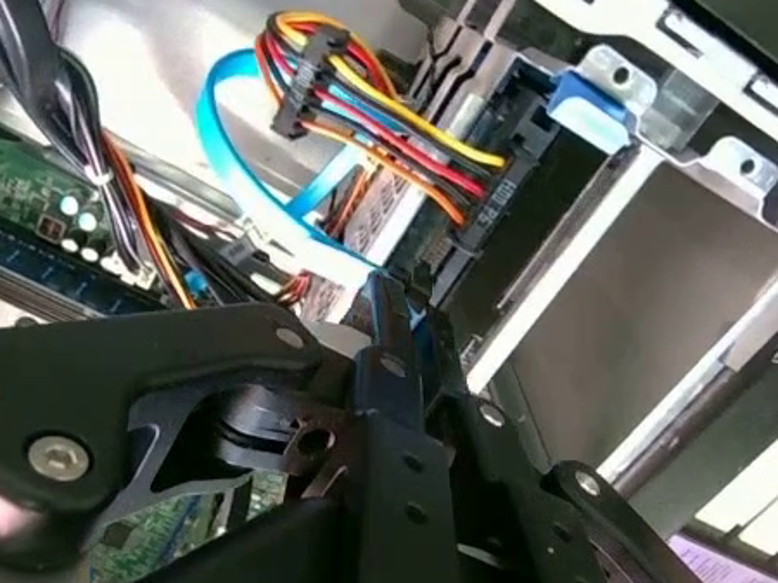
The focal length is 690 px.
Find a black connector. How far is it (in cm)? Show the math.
Position in the image: (327, 44)
Edges: (283, 136), (333, 29)
Size in the image = sqrt((333 - 283)**2 + (136 - 29)**2) = 118 px
True size ~ 2.5 cm
Depth = focal length * true size / size in the image = 690 * 2.5 / 118 = 14.6 cm
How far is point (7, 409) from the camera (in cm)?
7.2
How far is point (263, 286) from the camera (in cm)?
27.4
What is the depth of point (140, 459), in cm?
9.3
